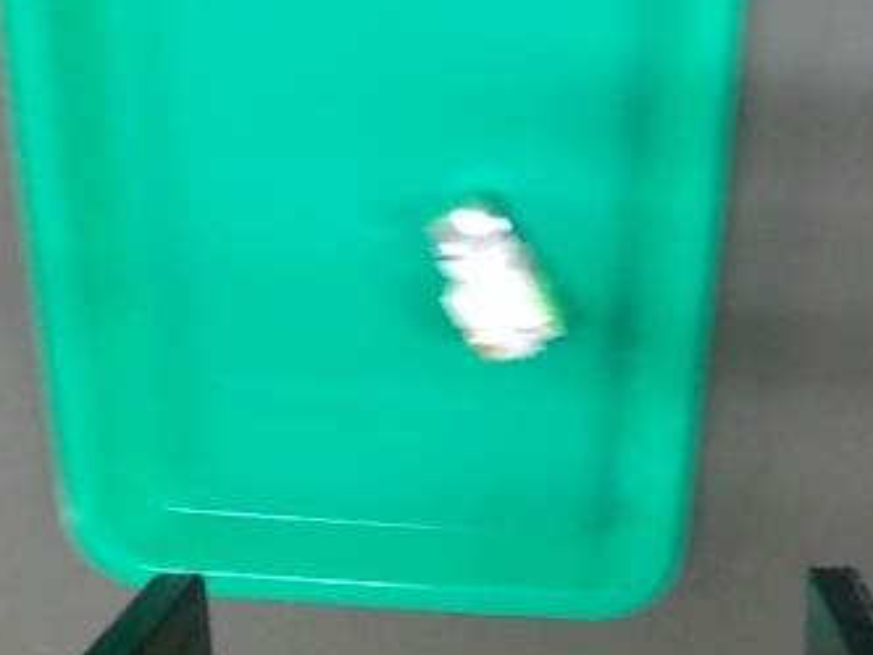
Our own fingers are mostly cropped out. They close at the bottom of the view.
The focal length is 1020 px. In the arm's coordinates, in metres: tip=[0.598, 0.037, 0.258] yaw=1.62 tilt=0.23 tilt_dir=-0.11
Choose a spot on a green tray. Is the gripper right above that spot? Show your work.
Green tray: at (308, 19)
Going straight down, the gripper lands at: (571, 206)
Gap right in the picture ≈ -0.099 m
Gap up in the picture ≈ 0.077 m
Picture right, in the arm's axes = (cos(yaw), sin(yaw)) = (cos(1.62), sin(1.62)) = (-0.049, 0.999)
Picture up, in the arm's axes = (-sin(yaw), cos(yaw)) = (-0.999, -0.049)
Move = gap right × picture right + gap up × picture up = -0.099 × (-0.049, 0.999) + 0.077 × (-0.999, -0.049) = (-0.072, -0.103) m
Goal = tip + move = (0.598, 0.037) + (-0.072, -0.103) = (0.526, -0.066) m
Length of the move = √((-0.072)² + (-0.103)²) = 0.126 m
Lined up (within 0.02 m)? 0.126 ≥ 0.02, so no
